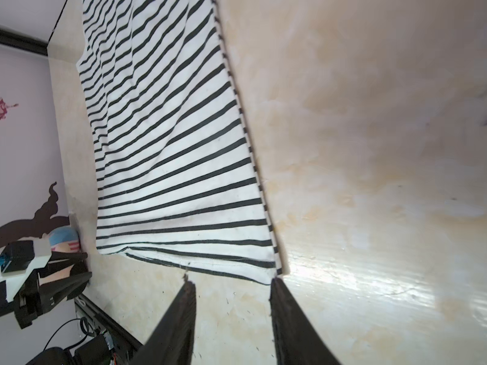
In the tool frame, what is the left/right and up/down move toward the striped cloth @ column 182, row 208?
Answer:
It's 6.4 centimeters left and 7.5 centimeters down in the gripper's frame.
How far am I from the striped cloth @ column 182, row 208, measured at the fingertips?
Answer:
Around 19.2 centimeters to the striped cloth @ column 182, row 208.
